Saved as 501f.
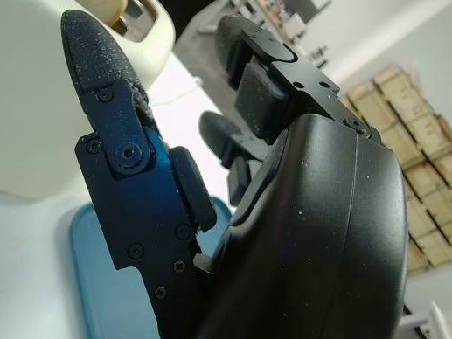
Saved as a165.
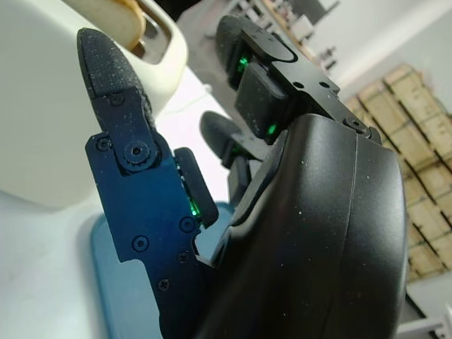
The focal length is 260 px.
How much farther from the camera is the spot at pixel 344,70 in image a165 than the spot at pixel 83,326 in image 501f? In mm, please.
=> 2877
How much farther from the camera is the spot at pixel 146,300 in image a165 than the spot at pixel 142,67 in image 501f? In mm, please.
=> 100
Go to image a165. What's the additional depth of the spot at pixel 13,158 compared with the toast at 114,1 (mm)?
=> 33
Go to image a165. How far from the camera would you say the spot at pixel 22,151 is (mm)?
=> 177
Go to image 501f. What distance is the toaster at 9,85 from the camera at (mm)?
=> 141
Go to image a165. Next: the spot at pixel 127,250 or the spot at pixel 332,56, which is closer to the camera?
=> spot at pixel 127,250
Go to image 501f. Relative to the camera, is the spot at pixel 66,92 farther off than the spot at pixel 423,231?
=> no
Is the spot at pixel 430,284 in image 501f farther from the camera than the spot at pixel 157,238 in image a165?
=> yes
